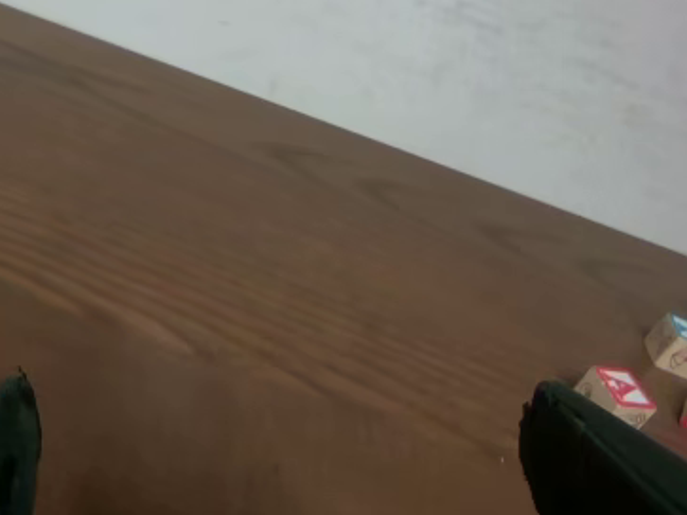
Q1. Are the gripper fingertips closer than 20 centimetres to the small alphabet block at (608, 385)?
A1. No.

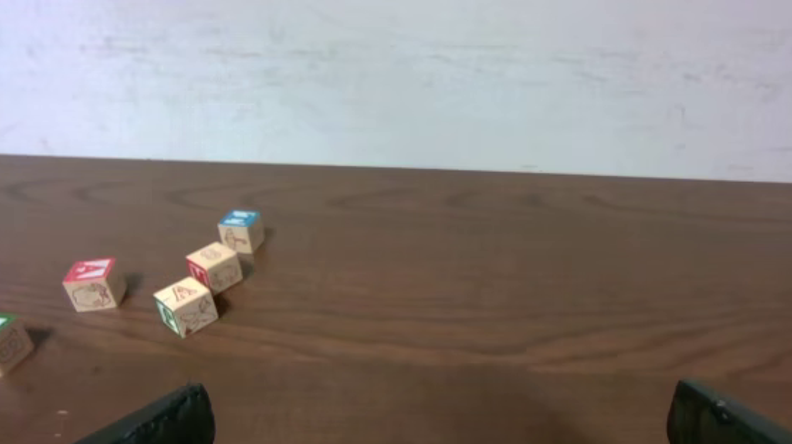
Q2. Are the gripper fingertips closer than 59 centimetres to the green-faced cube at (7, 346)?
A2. Yes.

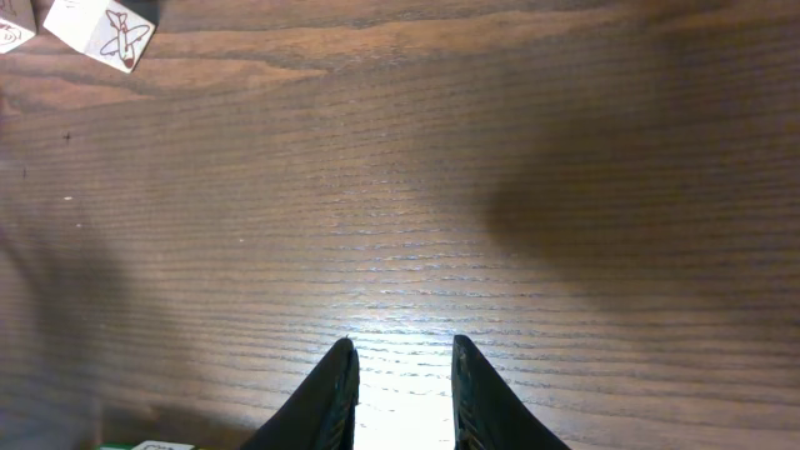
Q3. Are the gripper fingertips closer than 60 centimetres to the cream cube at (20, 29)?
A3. Yes.

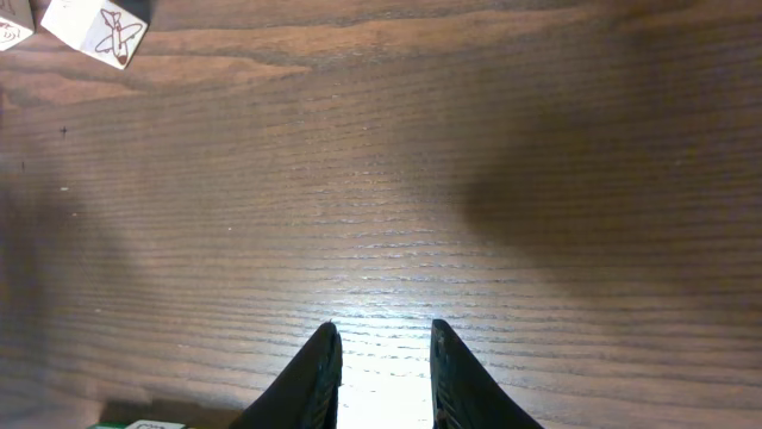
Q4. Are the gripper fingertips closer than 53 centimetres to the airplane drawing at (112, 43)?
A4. Yes.

